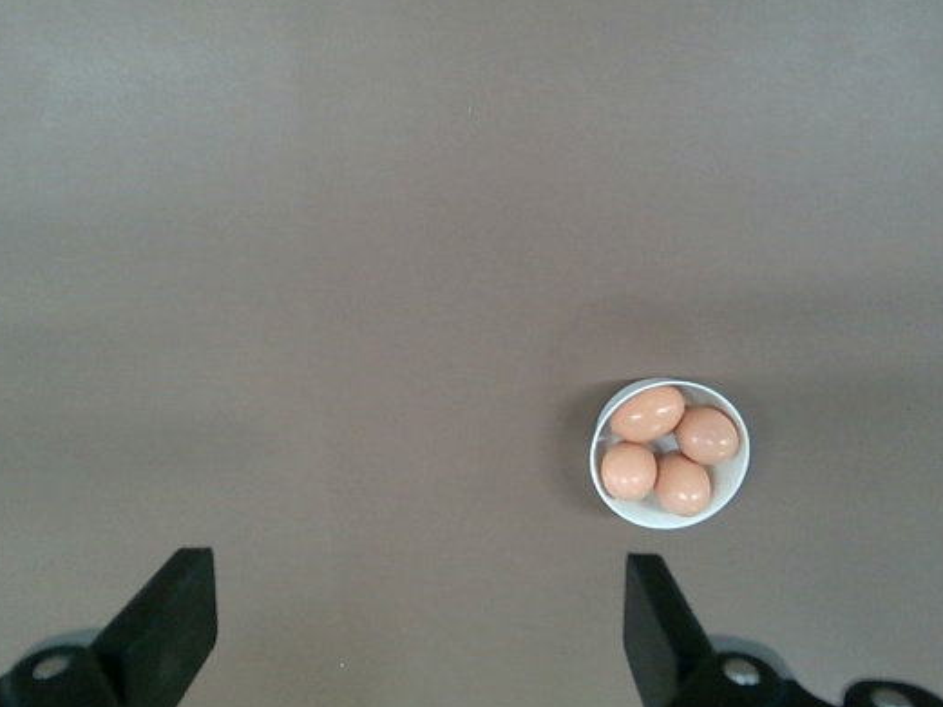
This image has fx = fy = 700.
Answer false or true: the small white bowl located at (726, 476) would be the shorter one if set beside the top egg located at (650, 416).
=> false
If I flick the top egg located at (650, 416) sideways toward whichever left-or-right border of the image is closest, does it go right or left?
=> right
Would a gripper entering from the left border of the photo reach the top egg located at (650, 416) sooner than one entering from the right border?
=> no
